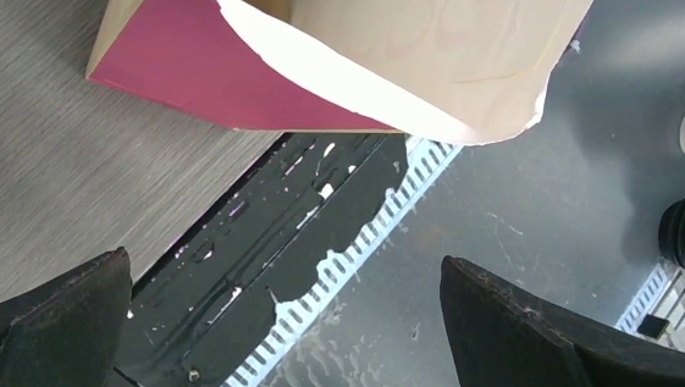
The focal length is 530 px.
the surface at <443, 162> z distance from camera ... 49.4 cm
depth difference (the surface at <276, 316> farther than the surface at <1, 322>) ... 33.4 cm
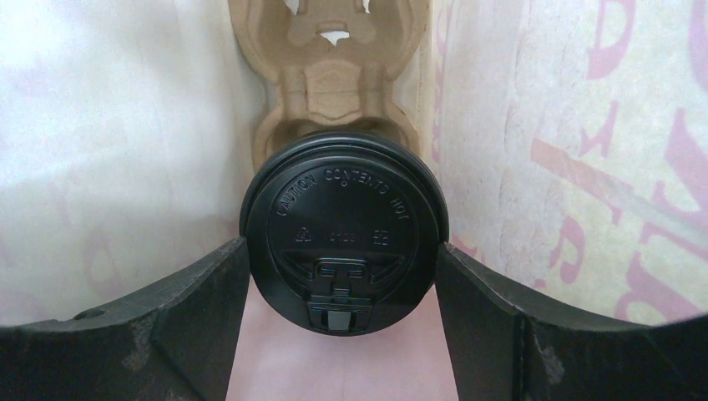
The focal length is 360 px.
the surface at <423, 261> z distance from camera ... 14.0 cm
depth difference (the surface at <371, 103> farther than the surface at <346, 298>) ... 5.1 cm
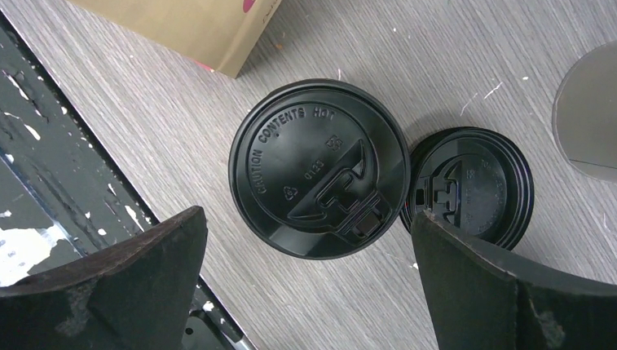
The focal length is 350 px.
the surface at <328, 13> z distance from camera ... 24.9 cm
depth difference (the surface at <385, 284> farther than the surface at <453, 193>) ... 4.5 cm
